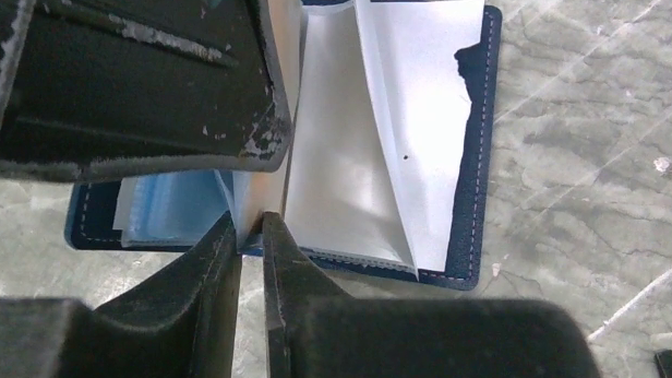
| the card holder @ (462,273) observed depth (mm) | 164 |
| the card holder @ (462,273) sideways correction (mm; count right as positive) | 73 |
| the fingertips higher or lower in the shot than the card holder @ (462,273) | higher |
